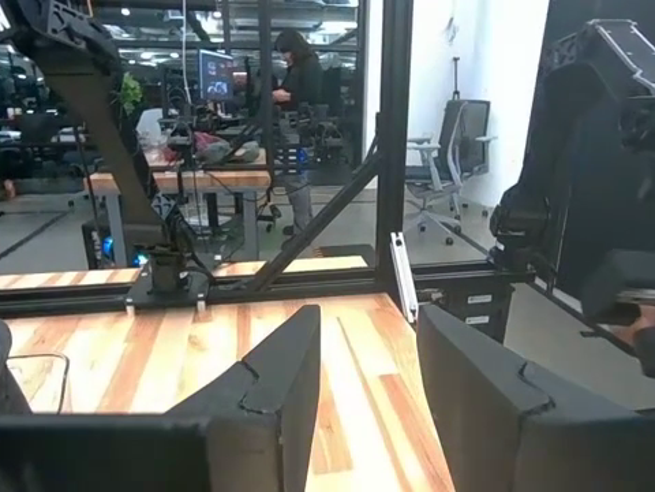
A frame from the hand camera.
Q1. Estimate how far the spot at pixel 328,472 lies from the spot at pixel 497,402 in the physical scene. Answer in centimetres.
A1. 38.0 centimetres

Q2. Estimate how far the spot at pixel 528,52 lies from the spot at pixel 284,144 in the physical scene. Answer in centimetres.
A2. 226.4 centimetres

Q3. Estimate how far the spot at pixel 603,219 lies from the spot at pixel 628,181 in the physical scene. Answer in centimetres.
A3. 26.0 centimetres

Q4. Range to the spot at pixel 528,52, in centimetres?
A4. 336.2 centimetres

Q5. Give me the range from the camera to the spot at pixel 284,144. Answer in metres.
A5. 2.315 metres

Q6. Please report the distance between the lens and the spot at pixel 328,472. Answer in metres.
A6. 0.399 metres

